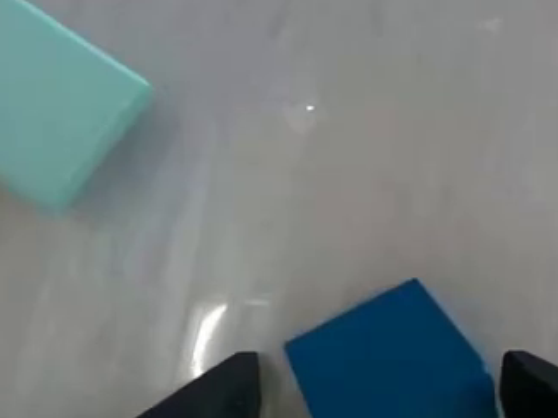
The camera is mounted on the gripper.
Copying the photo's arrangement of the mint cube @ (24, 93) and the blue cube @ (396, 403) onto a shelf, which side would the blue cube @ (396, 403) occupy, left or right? right
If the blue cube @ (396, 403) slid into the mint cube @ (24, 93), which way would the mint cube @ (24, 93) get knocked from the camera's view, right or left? left
